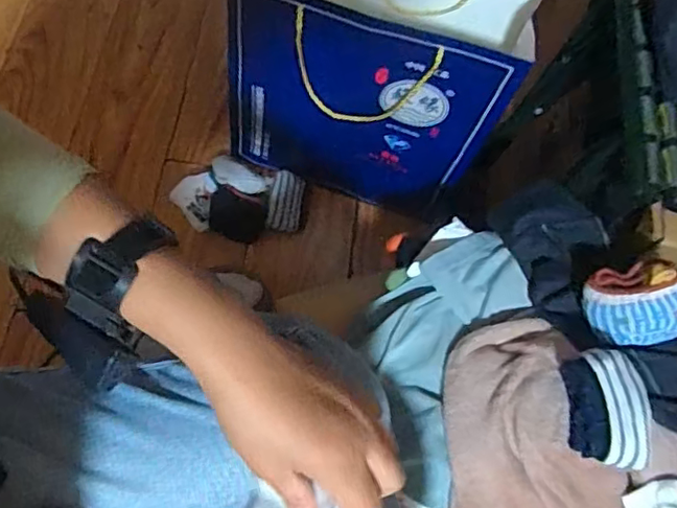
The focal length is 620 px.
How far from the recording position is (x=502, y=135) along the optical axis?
86.5 centimetres

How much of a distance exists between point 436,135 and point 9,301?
0.611 m

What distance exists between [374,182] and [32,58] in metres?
0.595

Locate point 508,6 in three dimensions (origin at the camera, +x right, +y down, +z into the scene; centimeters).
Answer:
(18.4, -27.3, 71.3)

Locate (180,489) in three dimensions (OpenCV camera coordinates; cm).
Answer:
(-10.5, 15.6, 40.1)

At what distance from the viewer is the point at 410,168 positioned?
2.730ft

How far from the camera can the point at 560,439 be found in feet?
1.693

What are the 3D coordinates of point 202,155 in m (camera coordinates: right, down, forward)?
(-0.209, -0.151, 0.931)

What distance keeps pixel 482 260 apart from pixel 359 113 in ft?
0.760

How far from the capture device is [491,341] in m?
0.587

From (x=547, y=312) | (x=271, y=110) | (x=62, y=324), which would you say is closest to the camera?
(x=62, y=324)

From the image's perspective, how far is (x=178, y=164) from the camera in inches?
36.42

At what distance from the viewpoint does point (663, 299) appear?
54.6 centimetres

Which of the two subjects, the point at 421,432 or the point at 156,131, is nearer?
the point at 421,432

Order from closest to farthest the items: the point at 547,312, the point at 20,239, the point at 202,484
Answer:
the point at 20,239 < the point at 202,484 < the point at 547,312

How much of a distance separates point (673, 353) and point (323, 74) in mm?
441

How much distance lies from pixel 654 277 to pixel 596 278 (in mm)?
43

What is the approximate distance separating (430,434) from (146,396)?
0.264m

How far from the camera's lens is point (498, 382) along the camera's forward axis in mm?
550

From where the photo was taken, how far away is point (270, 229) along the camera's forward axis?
884 mm

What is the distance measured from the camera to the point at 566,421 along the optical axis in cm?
52.7

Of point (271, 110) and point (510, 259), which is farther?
point (271, 110)

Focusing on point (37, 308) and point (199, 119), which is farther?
point (199, 119)
